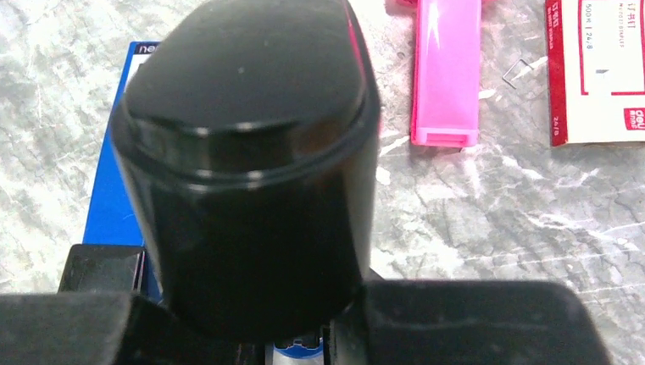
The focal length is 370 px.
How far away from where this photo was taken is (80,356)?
32 millimetres

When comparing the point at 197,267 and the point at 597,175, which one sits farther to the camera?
the point at 597,175

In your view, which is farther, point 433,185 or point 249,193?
point 433,185

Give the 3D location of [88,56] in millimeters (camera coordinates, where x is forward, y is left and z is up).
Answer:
(177, 115, 62)

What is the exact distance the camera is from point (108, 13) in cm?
17.9

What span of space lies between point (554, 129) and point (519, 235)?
0.048m

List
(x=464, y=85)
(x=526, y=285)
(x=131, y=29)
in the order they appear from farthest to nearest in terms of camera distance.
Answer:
(x=131, y=29), (x=464, y=85), (x=526, y=285)

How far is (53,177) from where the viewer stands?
172mm

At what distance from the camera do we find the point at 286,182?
1.83 inches

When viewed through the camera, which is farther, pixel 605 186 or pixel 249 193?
pixel 605 186

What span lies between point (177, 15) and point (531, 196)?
0.184 meters

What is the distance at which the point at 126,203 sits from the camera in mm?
119

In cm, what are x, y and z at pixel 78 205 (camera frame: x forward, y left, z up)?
(17.0, 11.5, -1.1)

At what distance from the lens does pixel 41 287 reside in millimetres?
167

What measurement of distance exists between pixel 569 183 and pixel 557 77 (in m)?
0.046

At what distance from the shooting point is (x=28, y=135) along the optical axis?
6.87 inches

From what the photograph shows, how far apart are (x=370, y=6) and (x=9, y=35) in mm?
180

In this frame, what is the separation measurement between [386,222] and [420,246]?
18mm

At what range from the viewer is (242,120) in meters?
0.045

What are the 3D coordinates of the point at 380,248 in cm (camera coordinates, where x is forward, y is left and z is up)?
(16.1, -2.5, -2.9)

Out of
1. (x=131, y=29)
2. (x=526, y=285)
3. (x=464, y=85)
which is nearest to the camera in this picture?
(x=526, y=285)

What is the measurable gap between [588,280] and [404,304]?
16.4cm

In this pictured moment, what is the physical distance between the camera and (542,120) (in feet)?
0.537
